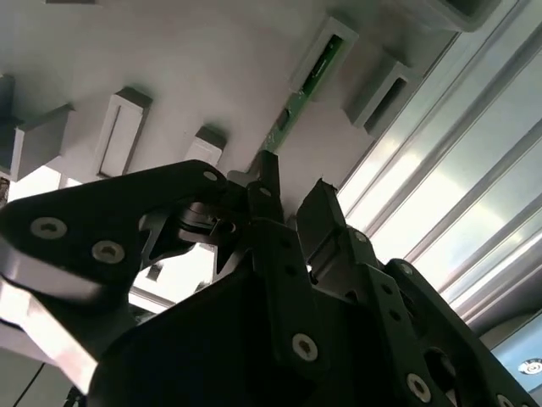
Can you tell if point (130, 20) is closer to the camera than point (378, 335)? No.
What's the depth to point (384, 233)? The photo places point (384, 233) at a depth of 23.3 cm.
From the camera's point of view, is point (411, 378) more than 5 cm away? Yes.
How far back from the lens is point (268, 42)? Point (268, 42) appears at a camera distance of 16.9 cm.
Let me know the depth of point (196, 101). The estimated depth of point (196, 101) from the camera is 18.5 cm.
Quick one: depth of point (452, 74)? From where the picture was taken, point (452, 74) is about 17.7 cm away.
